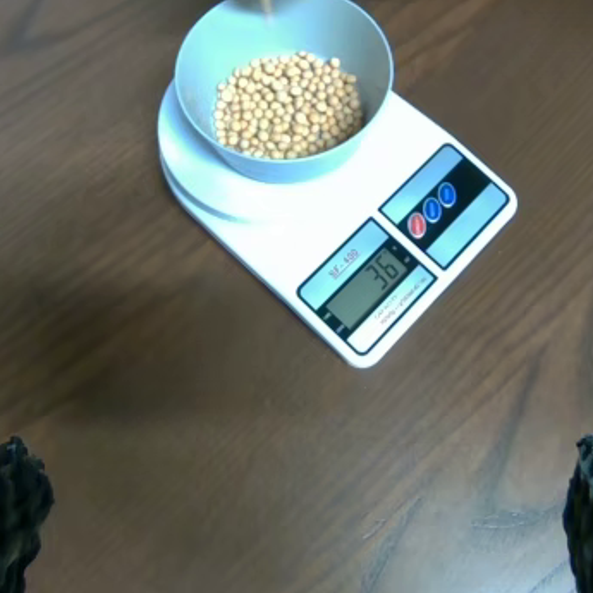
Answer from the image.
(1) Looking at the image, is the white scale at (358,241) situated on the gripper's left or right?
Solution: Right
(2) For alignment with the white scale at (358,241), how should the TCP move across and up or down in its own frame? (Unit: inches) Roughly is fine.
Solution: Right 1 inch, down 2 inches
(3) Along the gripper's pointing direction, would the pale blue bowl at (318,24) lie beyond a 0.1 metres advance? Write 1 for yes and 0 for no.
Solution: 1
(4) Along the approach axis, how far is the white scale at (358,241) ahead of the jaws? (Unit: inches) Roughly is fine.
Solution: 10 inches
